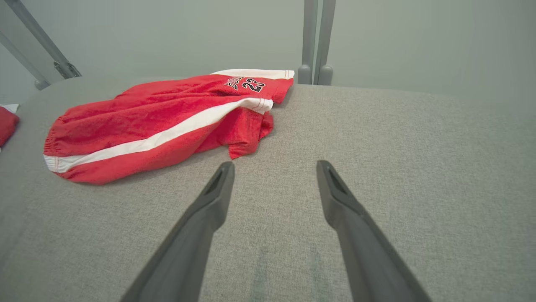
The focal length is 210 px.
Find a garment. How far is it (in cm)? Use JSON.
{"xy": [132, 133], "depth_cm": 28.5}
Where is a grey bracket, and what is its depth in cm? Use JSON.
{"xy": [324, 69], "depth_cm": 65.6}
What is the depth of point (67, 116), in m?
0.258
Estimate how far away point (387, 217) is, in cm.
21.9
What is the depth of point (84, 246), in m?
0.222
